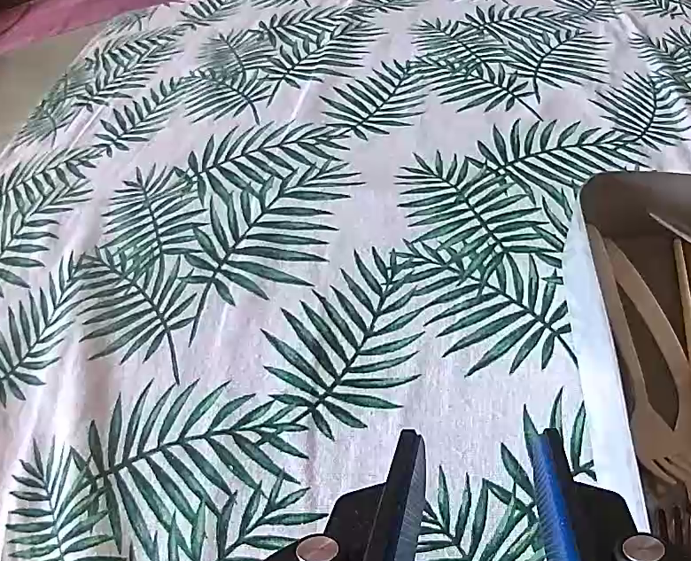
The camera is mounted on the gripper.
Prompt: Tell me if the point at (x=402, y=221) is beyond 200 mm from the camera. (Y/N)
Response: Y.

Prompt: How far away from the viewer does the point at (x=603, y=89) sit, in mm? Tell me briefly.
Response: It's about 378 mm away.

Prompt: The point at (x=523, y=519) is less than 100 mm from camera, true? (Y/N)
Response: N.

Prompt: Give me the depth of the point at (x=20, y=203). (in mm) Tell me briefly.
Response: That's 389 mm.

